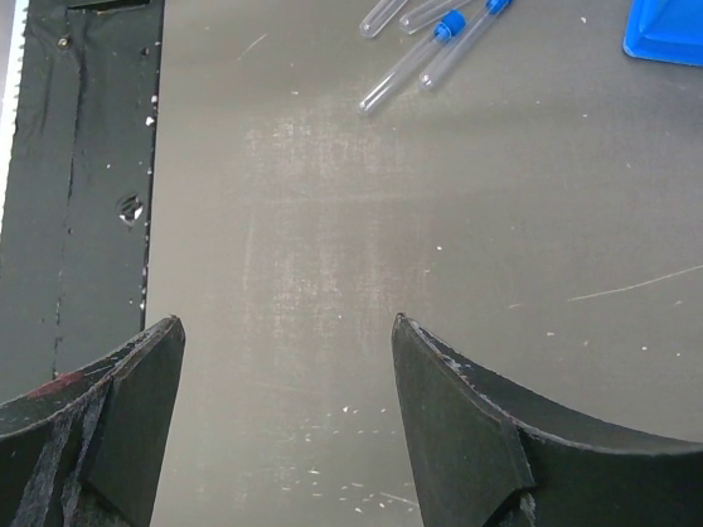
How much lateral travel brings the tool tip in line with the blue-capped test tube seen at 439,71, in mm? Count right as positive.
Answer:
+94
What is the distance that the fingertips are from the blue cap seen at 452,24, in mm?
Answer:
258
